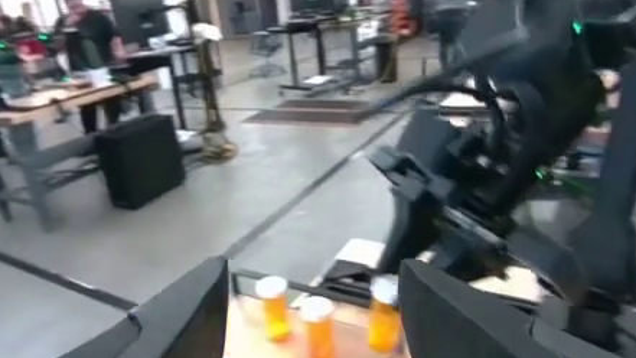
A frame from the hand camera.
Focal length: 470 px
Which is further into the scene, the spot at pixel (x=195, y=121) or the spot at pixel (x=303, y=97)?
the spot at pixel (x=303, y=97)
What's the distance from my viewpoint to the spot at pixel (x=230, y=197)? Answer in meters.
3.32 m
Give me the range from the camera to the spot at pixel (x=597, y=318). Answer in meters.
0.58 m
